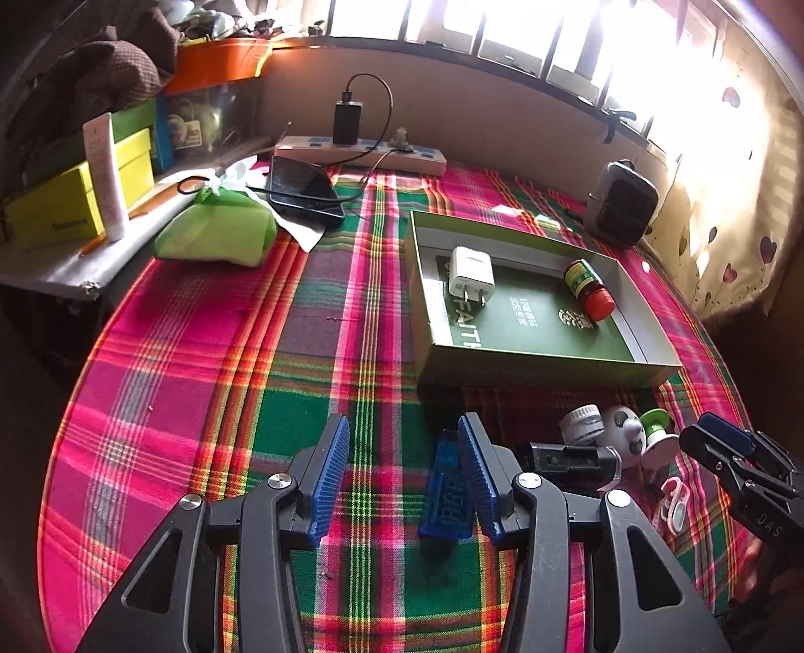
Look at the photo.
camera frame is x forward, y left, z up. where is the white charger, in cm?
[22.5, -5.3, 5.5]
